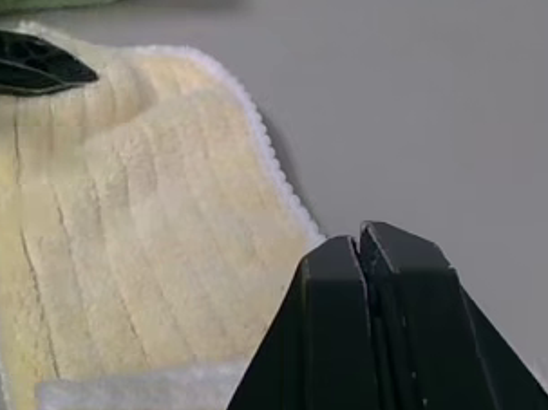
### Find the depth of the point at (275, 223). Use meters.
0.258m or so.

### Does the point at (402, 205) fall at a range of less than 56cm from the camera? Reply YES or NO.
YES

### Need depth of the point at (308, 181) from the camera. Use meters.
About 0.288m from the camera.

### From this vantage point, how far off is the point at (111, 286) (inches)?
Somewhere near 9.0in.

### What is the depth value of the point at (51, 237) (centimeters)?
It's 24.5cm away.

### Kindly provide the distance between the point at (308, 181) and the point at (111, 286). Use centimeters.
9.6cm

